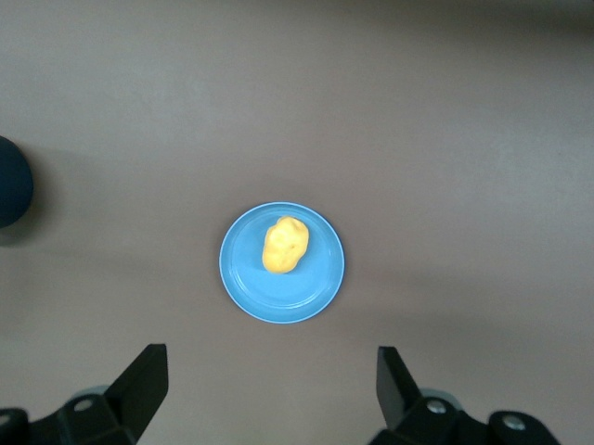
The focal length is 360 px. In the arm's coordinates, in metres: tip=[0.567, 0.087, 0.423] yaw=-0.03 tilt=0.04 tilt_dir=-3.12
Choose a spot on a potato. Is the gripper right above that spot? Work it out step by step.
Potato: at (285, 244)
Spot straight below the gripper: (298, 233)
Gap right in the image ≈ -0.020 m
Gap up in the image ≈ -0.015 m
Image right, in the arm's axes = (cos(yaw), sin(yaw)) = (cos(-0.03), sin(-0.03)) = (1.000, -0.030)
Image up, in the arm's axes = (-sin(yaw), cos(yaw)) = (0.030, 1.000)
Move = gap right × image right + gap up × image up = -0.020 × (1.000, -0.030) + (-0.015) × (0.030, 1.000) = (-0.020, -0.014) m
Target = tip + move = (0.567, 0.087) + (-0.020, -0.014) = (0.547, 0.073) m
Length of the move = √((-0.020)² + (-0.014)²) = 0.024 m
Lined up (within 0.02 m)? 0.024 ≥ 0.02, so no
